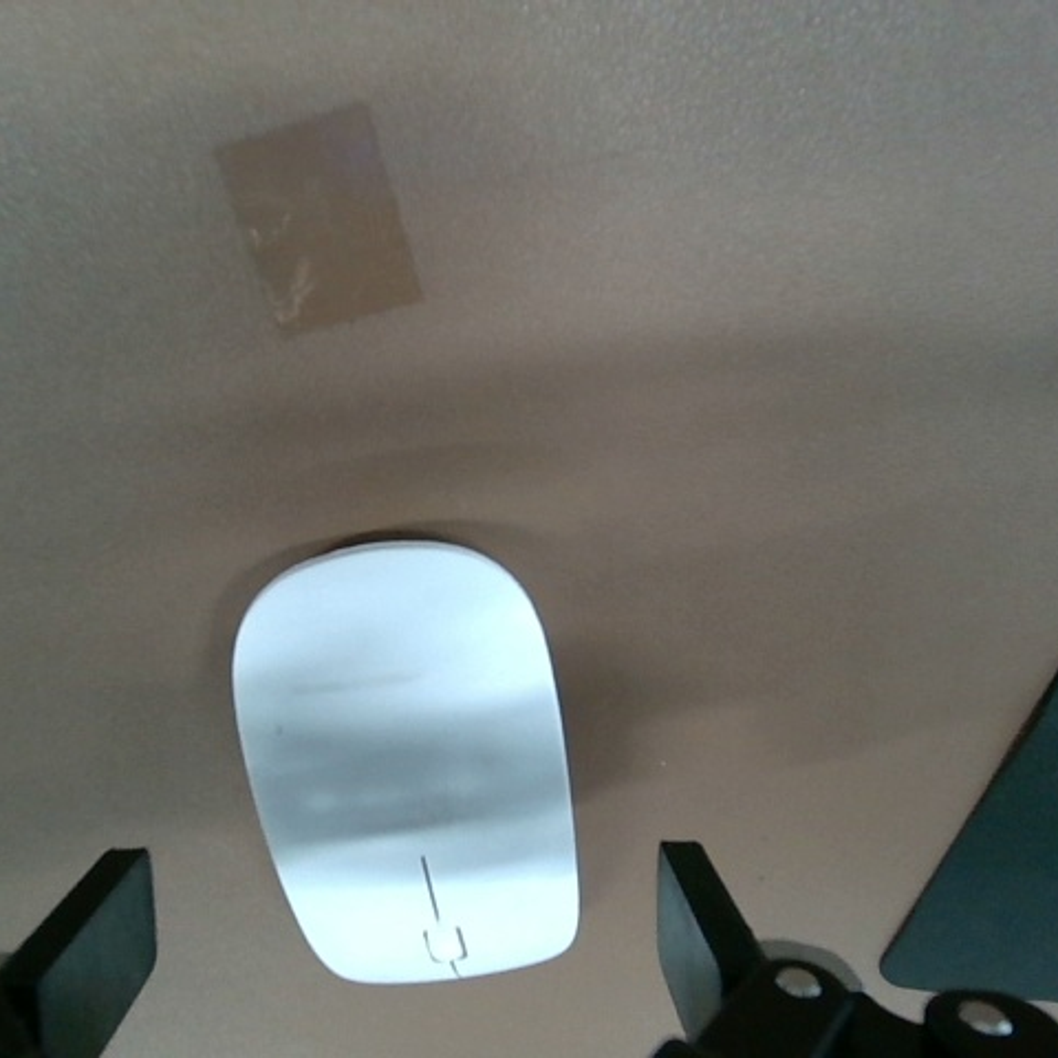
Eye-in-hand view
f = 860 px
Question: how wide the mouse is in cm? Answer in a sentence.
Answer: To grasp the mouse, the gripper must open about 5.9 cm.

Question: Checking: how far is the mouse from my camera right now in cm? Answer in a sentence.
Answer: The picture puts the mouse at a depth of 15.4 cm.

